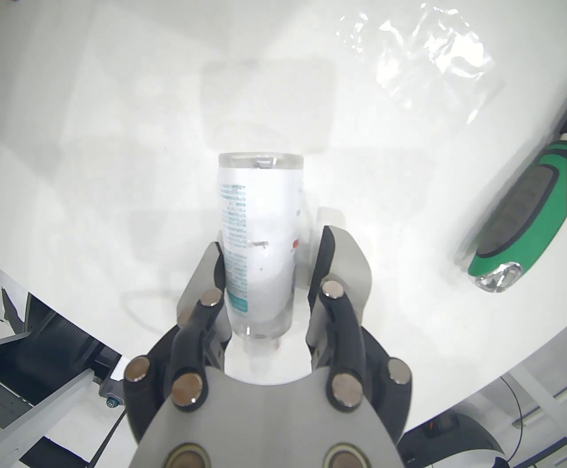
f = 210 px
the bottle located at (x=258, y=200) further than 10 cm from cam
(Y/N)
N.

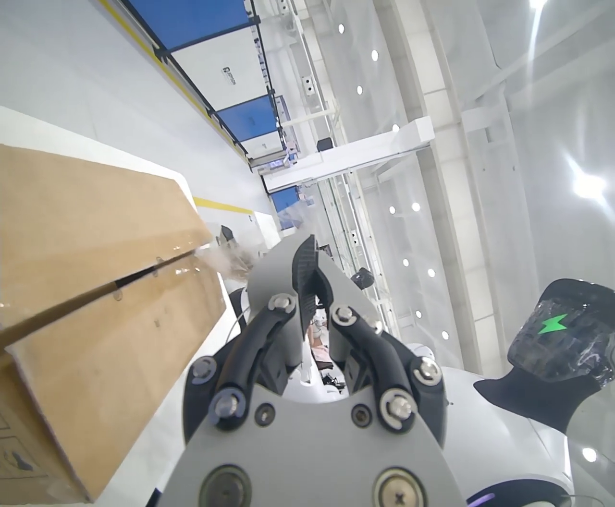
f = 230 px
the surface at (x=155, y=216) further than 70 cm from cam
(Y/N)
N.

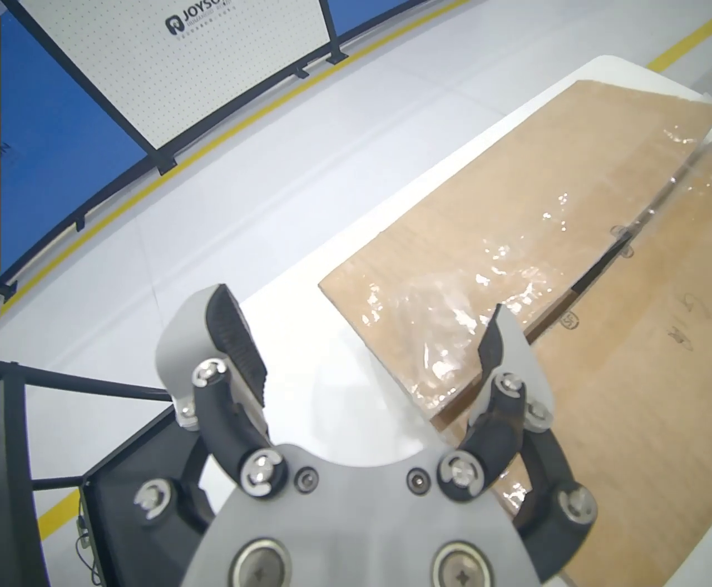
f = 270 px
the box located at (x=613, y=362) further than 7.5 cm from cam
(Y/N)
Y.

